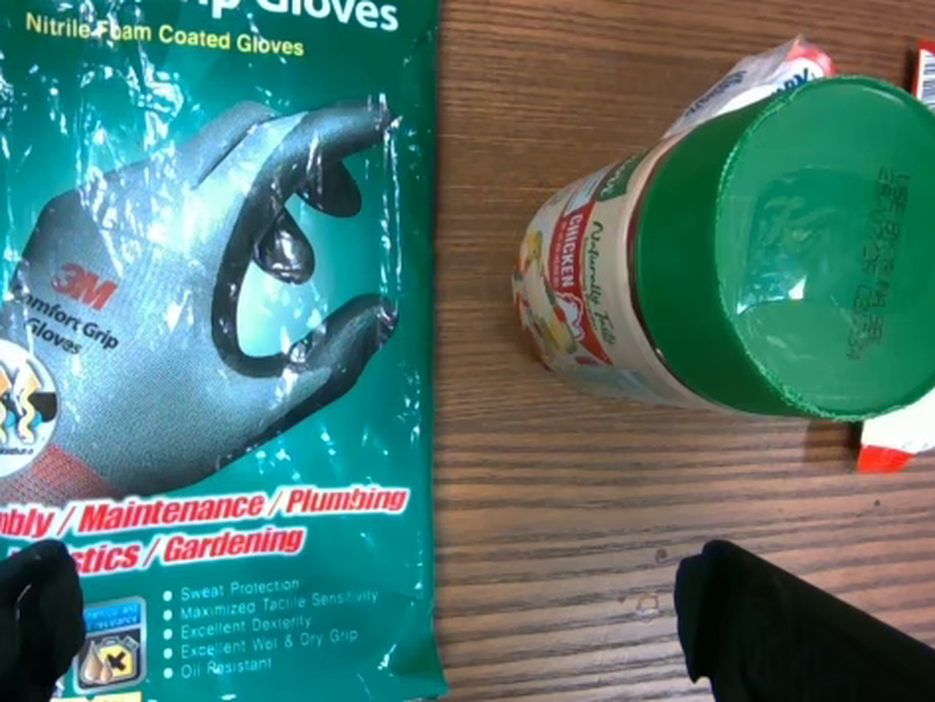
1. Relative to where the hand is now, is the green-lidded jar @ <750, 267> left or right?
Right.
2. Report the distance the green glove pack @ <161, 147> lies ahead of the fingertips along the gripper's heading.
Approximately 9.0 centimetres.
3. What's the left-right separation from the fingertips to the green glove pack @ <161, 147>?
5.5 centimetres left.
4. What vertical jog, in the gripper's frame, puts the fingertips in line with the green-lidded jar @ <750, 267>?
3.4 centimetres up.
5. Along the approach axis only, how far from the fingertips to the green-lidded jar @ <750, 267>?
Approximately 4.0 centimetres.
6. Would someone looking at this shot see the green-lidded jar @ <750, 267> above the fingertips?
Yes.
